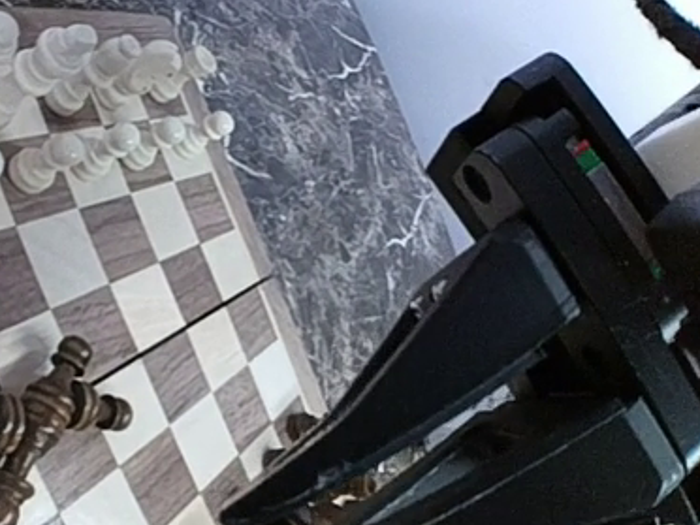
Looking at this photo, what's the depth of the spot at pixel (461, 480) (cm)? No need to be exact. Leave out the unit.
11
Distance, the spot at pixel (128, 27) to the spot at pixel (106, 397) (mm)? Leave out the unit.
175
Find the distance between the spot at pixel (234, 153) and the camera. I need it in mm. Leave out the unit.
374
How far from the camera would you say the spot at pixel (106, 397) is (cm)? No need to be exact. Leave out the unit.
19
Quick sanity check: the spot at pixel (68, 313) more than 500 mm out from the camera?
no
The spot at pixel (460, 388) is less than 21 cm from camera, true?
yes
